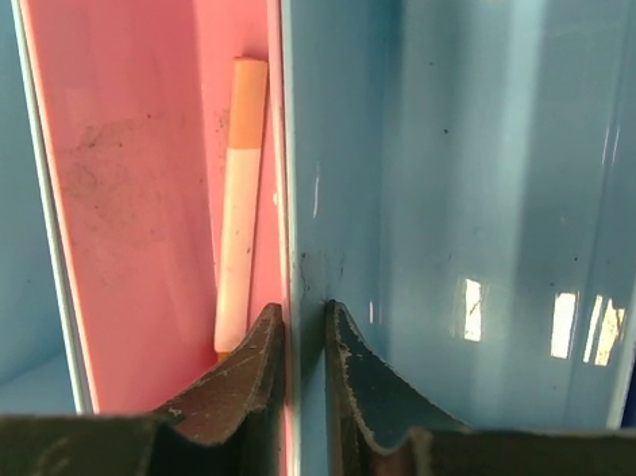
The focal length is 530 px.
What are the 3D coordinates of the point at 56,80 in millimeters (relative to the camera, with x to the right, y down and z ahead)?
(-71, -43, 143)

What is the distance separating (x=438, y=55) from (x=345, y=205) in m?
0.056

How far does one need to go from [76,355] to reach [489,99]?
15.2 cm

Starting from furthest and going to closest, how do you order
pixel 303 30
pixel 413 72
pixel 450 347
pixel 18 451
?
1. pixel 450 347
2. pixel 413 72
3. pixel 303 30
4. pixel 18 451

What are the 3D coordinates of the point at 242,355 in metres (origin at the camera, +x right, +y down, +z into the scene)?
(-0.015, 0.023, 0.103)

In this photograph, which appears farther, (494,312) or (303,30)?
(494,312)

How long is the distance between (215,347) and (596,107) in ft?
0.536

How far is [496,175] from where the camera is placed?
16.6 centimetres

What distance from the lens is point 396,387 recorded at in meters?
0.087

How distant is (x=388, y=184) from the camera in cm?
18.0

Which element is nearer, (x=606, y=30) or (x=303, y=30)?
(x=303, y=30)

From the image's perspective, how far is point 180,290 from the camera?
0.202 m

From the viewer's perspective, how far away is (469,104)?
0.164 meters

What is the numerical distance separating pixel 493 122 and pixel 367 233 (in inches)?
2.06

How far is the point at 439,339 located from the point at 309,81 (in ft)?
0.358

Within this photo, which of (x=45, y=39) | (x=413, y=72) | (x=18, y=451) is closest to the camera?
(x=18, y=451)

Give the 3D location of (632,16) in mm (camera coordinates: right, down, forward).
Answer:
(85, -60, 141)

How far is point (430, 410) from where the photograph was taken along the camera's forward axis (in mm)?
77

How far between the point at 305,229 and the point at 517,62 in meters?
0.084

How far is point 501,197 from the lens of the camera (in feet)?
0.549

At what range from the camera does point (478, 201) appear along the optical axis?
0.560 feet

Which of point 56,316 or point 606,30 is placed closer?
point 606,30

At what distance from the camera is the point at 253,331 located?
0.118 m
